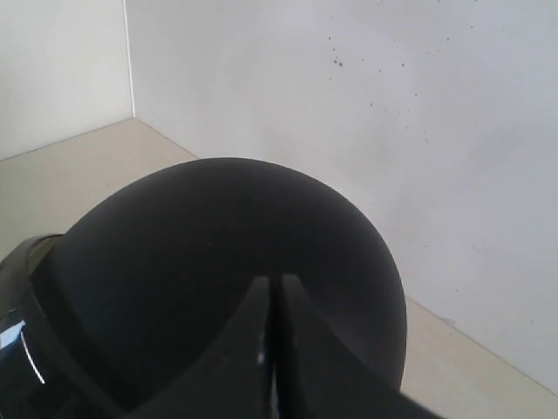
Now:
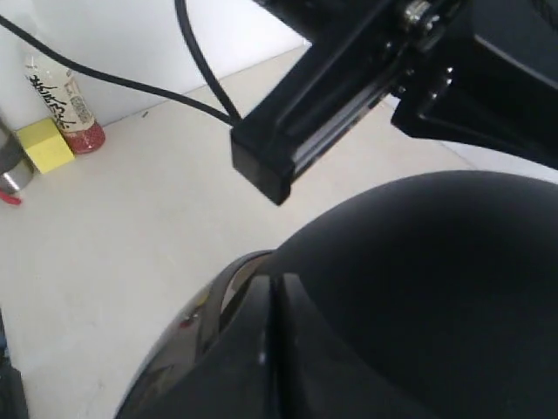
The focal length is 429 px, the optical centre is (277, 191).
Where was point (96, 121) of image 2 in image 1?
out of view
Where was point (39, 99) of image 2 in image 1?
out of view
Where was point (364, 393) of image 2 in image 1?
on the gripper
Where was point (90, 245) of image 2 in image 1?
out of view
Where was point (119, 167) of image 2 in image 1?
out of view
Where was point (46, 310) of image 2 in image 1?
out of view
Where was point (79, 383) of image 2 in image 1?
out of view
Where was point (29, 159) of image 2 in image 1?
out of view
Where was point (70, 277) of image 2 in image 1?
out of view
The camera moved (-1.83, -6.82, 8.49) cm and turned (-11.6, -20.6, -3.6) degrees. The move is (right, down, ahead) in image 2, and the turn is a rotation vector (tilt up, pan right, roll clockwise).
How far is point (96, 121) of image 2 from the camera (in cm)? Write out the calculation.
In image 1: out of view, so can't triangulate
Depth ≈ 79.0 cm
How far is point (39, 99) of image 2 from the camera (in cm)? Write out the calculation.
In image 1: out of view, so can't triangulate
Depth ≈ 73.7 cm
